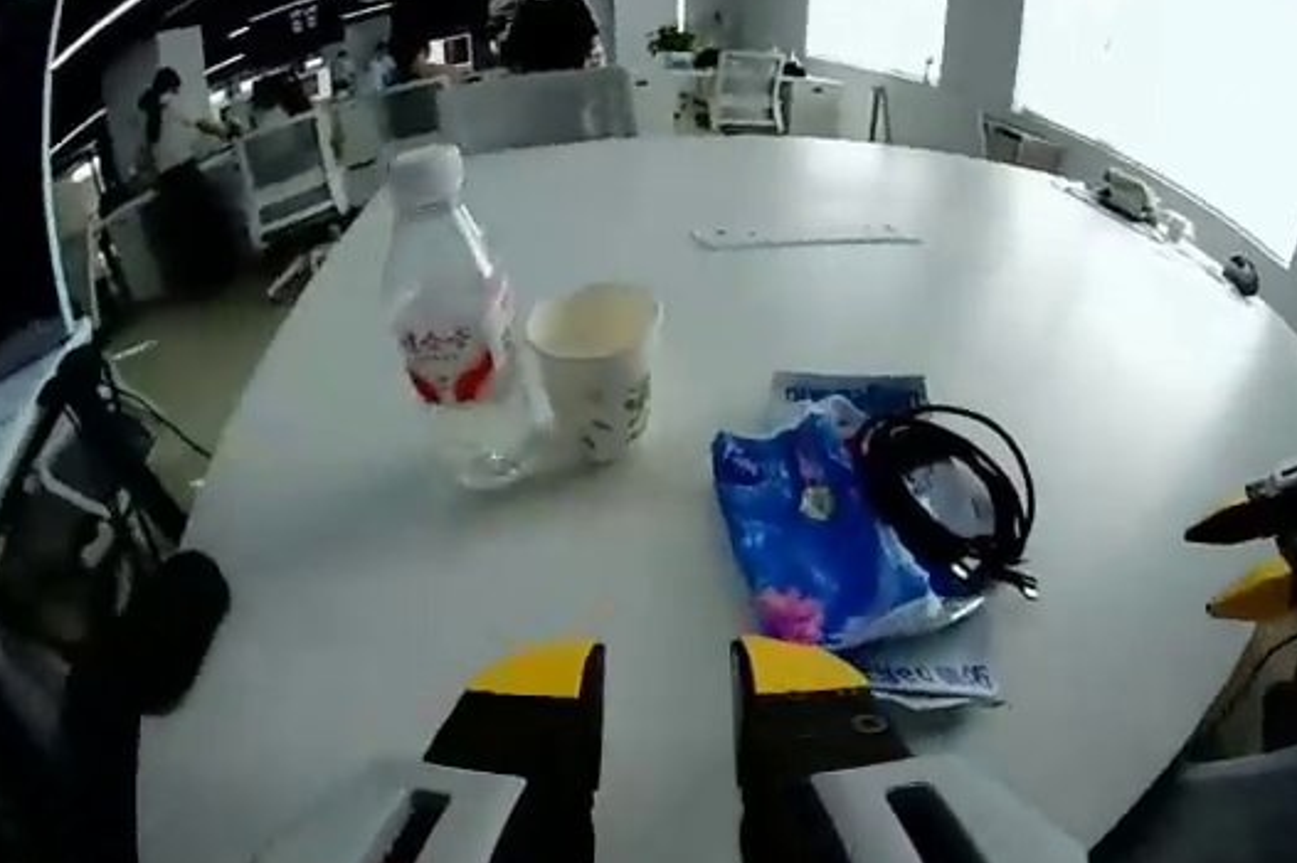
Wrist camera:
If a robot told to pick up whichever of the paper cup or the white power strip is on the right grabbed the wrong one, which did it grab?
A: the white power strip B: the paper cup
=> B
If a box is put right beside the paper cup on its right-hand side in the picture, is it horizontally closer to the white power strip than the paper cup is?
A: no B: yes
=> B
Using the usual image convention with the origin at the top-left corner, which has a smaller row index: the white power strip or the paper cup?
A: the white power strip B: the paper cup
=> A
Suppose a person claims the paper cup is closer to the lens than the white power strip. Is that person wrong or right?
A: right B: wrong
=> A
